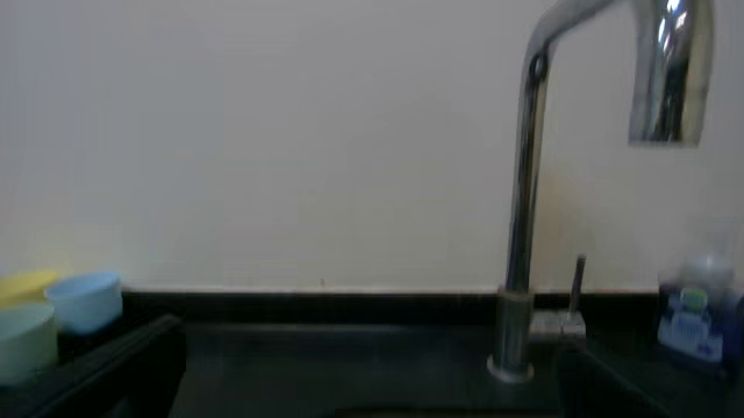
What left-right and up-down translation of the end effector aligns it with the faucet, leaving depth alone?
Answer: Right by 0.142 meters, then up by 0.071 meters
What forward distance along the approach axis separates the fingertips from the faucet?
Answer: 0.135 meters
